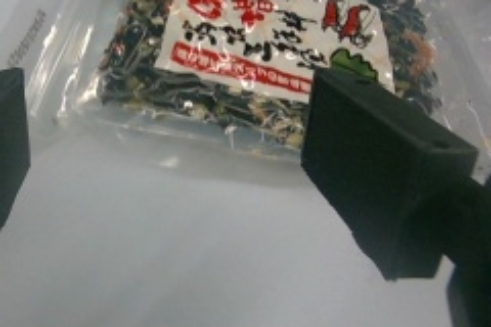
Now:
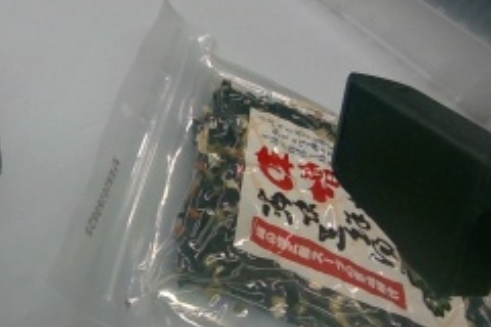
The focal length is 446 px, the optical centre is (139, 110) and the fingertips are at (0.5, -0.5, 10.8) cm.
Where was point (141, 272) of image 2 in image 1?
[67, 95]
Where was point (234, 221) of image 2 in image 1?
[158, 49]
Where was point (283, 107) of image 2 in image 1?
out of view
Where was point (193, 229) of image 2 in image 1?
[117, 60]
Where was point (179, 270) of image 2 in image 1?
[102, 91]
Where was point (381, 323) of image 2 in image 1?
[299, 113]
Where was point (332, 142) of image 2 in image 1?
out of view
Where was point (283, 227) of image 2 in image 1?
[206, 48]
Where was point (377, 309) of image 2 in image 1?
[297, 103]
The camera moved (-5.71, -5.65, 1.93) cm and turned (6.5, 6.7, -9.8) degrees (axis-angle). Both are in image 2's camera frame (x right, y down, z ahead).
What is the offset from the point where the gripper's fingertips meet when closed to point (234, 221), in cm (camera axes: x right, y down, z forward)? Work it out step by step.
Same point in image 1: (158, 49)
Lens distortion: small
Corrected for the turn = (158, 49) rotated by (-6.5, -6.7, 9.8) degrees = (112, 99)
Parallax in x = 112 - 234 = -122 px
Pixels from centre = 112 - 139 = -27 px
Depth = (focal length × move right - pixels from centre × move ahead) / parallax = (446 × (-5.71) - (-27) × 1.93) / (-122) = (-2546.66 - (-52.11)) / (-122) = -2494.55 / (-122) = 20.4 cm
Right of the camera = (x - centre x) × depth / focal length = (234 - 139) × 20.4 / 446 = 4.3 cm
Down from the camera = (y - centre y) × depth / focal length = (221 - 110) × 20.4 / 446 = 5.1 cm
Offset = (right, down, depth) - fingertips = (4.3, 5.1, 20.4) - (0.5, -0.5, 10.8) = (3.8, 5.6, 9.6) cm
Between the fingers? no
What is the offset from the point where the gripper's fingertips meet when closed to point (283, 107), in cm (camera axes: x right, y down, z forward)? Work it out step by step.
Same point in image 1: out of view, so can't triangulate
Depth ≈ 27.3 cm
Right of the camera = (x - centre x) × depth / focal length = (283 - 139) × 27.3 / 446 = 8.8 cm
Down from the camera = (y - centre y) × depth / focal length = (107 - 110) × 27.3 / 446 = -0.2 cm
Offset = (right, down, depth) - fingertips = (8.8, -0.2, 27.3) - (0.5, -0.5, 10.8) = (8.3, 0.3, 16.5) cm
Between the fingers? no
